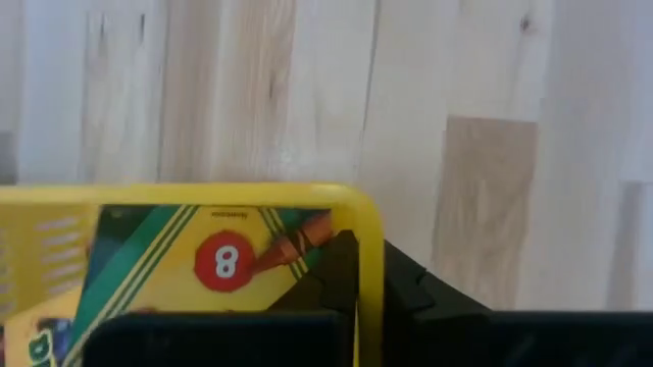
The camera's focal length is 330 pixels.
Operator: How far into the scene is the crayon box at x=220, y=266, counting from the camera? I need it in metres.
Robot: 0.135 m
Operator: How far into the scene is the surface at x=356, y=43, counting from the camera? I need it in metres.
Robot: 0.180 m
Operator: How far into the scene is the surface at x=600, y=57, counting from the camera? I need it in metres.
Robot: 0.164 m
